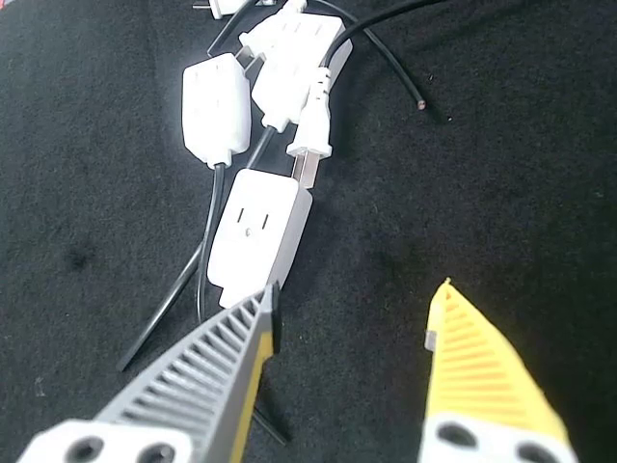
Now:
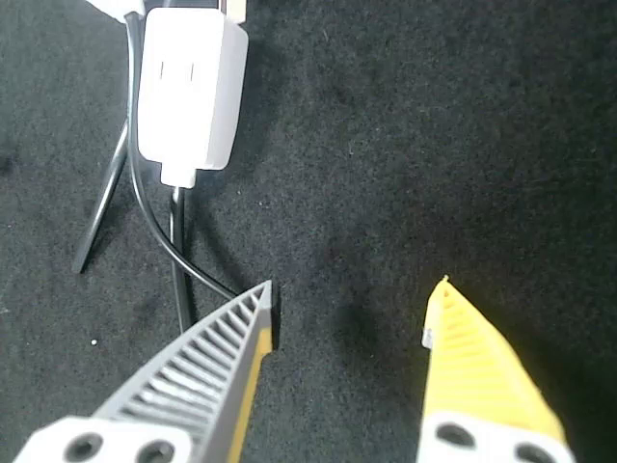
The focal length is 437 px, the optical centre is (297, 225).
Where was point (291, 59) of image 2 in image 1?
[345, 221]
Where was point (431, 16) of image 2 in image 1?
[463, 211]
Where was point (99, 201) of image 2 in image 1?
[158, 308]
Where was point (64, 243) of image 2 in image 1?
[114, 340]
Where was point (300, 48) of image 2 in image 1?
[353, 214]
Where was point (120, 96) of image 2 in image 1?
[195, 224]
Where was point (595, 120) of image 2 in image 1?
[597, 319]
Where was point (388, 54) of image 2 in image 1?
[425, 233]
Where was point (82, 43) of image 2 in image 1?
[173, 176]
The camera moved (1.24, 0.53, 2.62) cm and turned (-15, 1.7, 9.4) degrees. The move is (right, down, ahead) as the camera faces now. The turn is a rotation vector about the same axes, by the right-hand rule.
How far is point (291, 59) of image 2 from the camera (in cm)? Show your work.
In image 1: (345, 221)
Lens distortion: small
With the camera's turn undone = (345, 221) rotated by (15, -1.7, -9.4) degrees = (323, 97)
Disparity in y = 97 - 59 = 38 px
Pixels from centre = 97 - 225 = -128 px
Depth = (focal length * move down - pixels from centre * move ahead) / disparity = (437 * 0.53 - (-128) * 2.62) / 38 = (231.61 - (-335.36)) / 38 = 566.97 / 38 = 14.9 cm
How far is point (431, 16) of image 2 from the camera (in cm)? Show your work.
In image 1: (463, 211)
Lens distortion: small
With the camera's turn undone = (463, 211) rotated by (15, -1.7, -9.4) degrees = (442, 66)
Disparity in y = 66 - 16 = 50 px
Pixels from centre = 66 - 225 = -159 px
Depth = (focal length * move down - pixels from centre * move ahead) / disparity = (437 * 0.53 - (-159) * 2.62) / 50 = (231.61 - (-416.58)) / 50 = 648.19 / 50 = 13.0 cm
